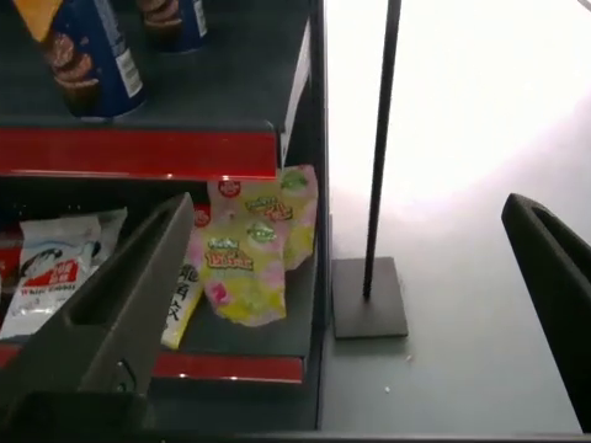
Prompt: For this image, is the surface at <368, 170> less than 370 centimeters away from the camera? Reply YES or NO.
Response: YES

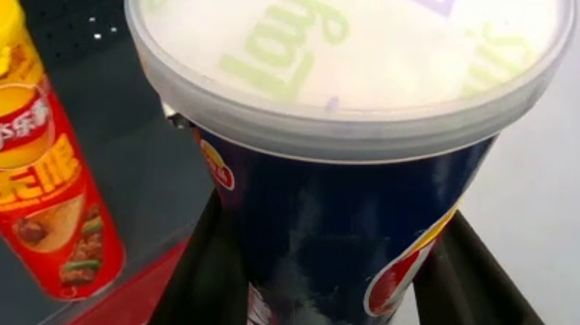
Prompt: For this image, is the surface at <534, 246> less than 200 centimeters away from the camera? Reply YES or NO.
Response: YES

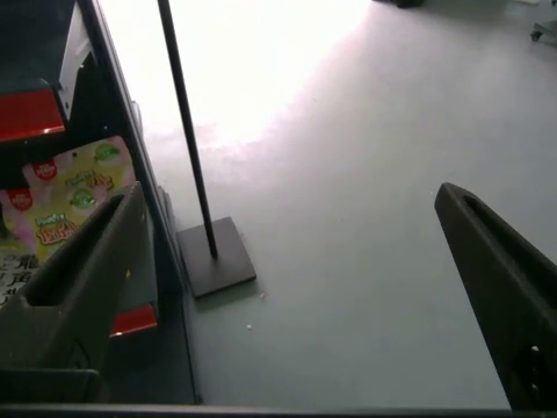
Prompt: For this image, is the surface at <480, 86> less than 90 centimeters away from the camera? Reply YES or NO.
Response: NO

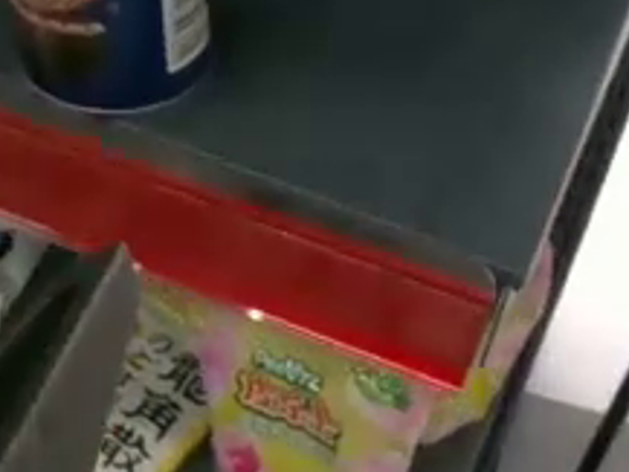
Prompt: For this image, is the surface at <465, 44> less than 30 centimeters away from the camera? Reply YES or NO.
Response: NO

